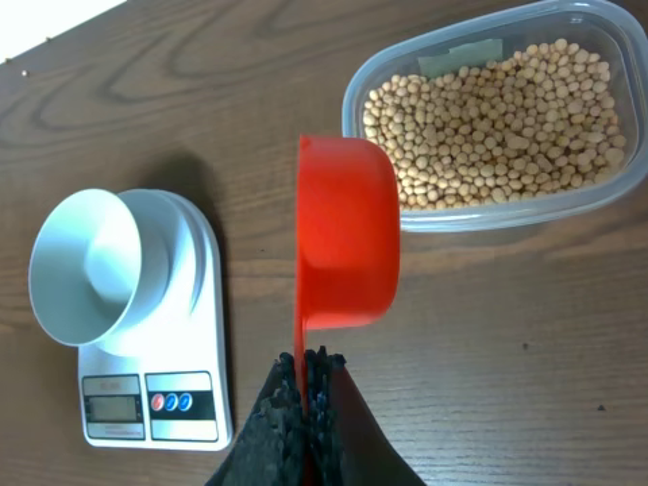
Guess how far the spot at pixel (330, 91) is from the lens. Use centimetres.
36.4 centimetres.
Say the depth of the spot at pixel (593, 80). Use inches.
10.0 inches.
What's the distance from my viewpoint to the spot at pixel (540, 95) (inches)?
10.3 inches.
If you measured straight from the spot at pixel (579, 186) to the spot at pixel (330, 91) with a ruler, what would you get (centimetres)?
20.3 centimetres.
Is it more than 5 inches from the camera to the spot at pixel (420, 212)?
Yes.
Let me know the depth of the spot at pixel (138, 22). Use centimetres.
46.1 centimetres.
